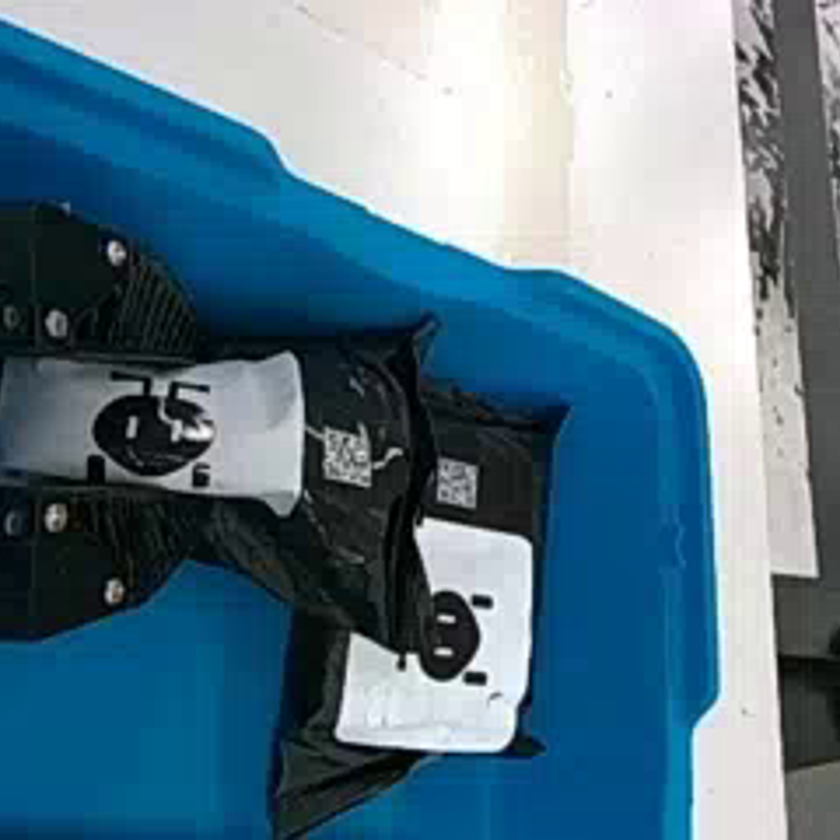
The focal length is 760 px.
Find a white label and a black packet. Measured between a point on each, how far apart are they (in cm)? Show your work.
White label: pixel (435, 705), depth: about 21.2 cm
Black packet: pixel (337, 775), depth: about 20.8 cm
Gap across the image: about 3.2 cm
Depth gap = 21.2 - 20.8 = 0.4 cm
Straight-line distance = sqrt(gap across the image^2 + depth gap^2) = sqrt(3.2^2 + 0.4^2) = 3.2 cm
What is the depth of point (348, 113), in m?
0.25
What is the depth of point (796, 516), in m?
1.78
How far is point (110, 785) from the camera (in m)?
0.18
